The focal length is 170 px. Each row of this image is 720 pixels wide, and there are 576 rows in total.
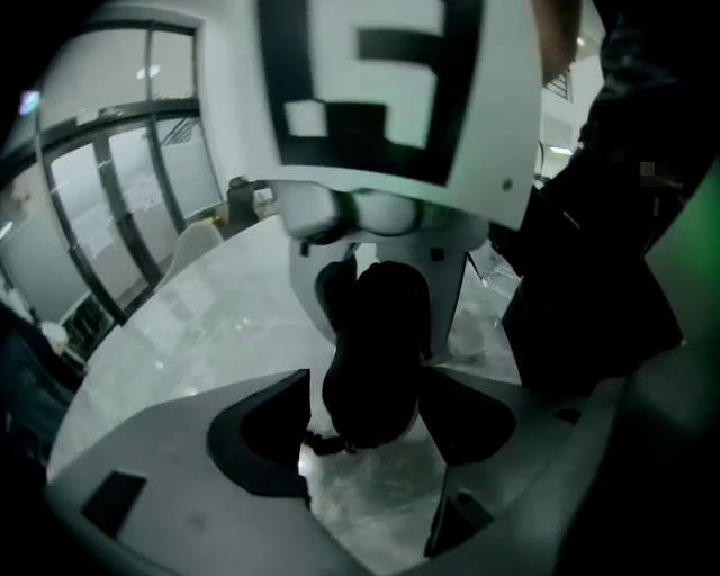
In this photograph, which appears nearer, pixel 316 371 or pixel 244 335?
pixel 316 371

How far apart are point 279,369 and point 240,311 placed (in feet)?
0.373

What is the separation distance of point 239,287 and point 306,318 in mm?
149

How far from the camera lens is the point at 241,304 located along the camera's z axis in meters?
0.206

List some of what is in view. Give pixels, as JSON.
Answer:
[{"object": "black glasses case", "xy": [377, 338]}]

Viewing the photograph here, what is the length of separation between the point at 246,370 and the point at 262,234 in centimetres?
40.8

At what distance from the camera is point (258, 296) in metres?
0.219

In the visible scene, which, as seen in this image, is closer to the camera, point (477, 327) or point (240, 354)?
point (240, 354)

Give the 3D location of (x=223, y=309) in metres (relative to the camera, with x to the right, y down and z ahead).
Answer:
(-0.197, 0.032, 0.198)

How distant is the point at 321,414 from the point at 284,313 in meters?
0.122

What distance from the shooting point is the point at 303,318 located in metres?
0.185

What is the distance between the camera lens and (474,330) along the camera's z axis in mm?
167

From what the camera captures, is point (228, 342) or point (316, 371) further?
point (228, 342)

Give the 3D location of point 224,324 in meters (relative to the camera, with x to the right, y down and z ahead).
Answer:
(-0.176, 0.047, 0.178)

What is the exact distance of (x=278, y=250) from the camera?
332mm

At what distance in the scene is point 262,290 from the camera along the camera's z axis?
22.7 cm

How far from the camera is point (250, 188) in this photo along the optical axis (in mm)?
1856

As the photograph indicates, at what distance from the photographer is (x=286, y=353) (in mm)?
151
